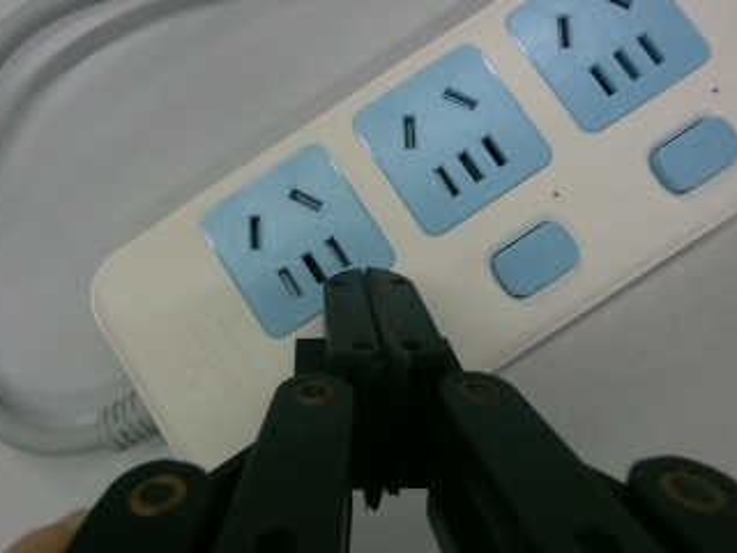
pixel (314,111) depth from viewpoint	5.8 inches
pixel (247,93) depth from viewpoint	5.8 inches
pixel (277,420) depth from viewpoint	2.6 inches
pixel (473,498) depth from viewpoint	2.5 inches
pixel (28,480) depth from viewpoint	5.4 inches
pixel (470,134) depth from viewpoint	4.6 inches
